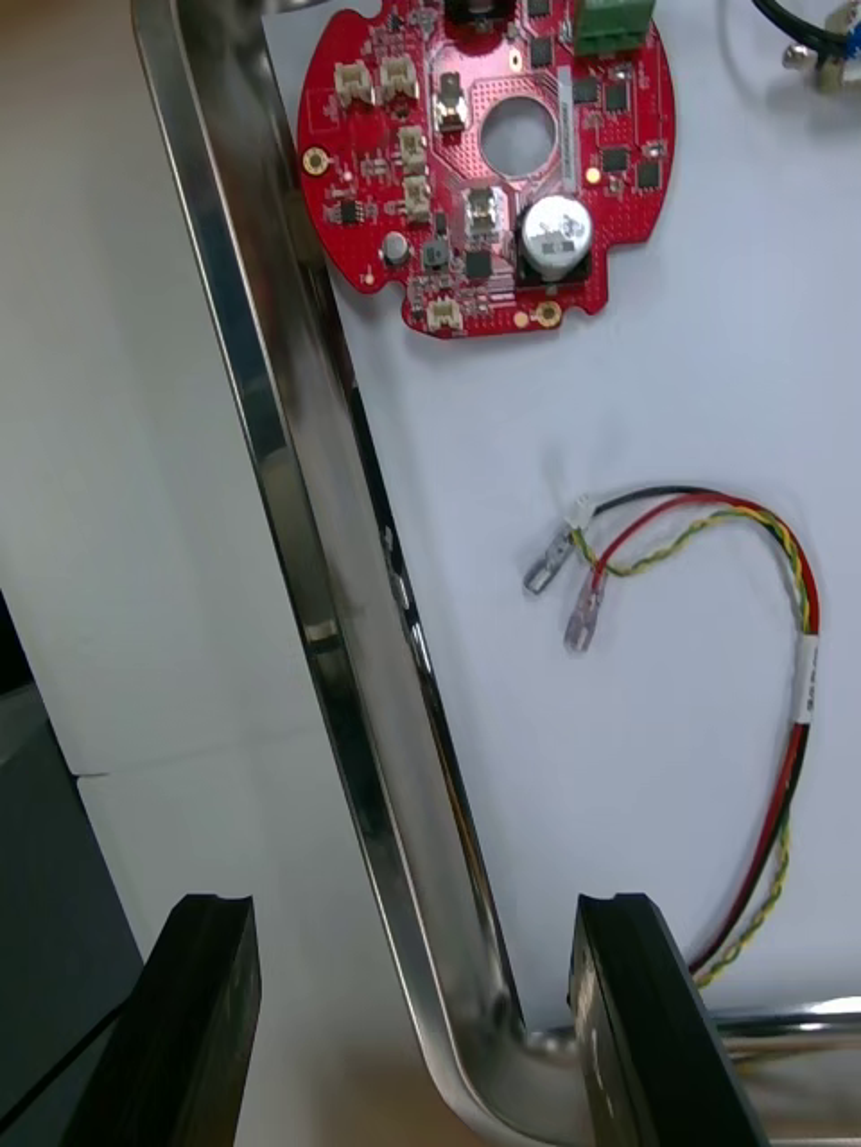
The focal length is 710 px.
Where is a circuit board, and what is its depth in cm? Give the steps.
Pixel: (449, 199)
Edges: (300, 169), (671, 169)
Size in pixels = 671 - 300 = 371 px
Physical size ≈ 9.0 cm
Depth = focal length · physical size / size in pixels = 710 · 9.0 / 371 = 17.2 cm
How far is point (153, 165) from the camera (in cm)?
19.5
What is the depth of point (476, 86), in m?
0.166
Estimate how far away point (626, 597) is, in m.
0.188
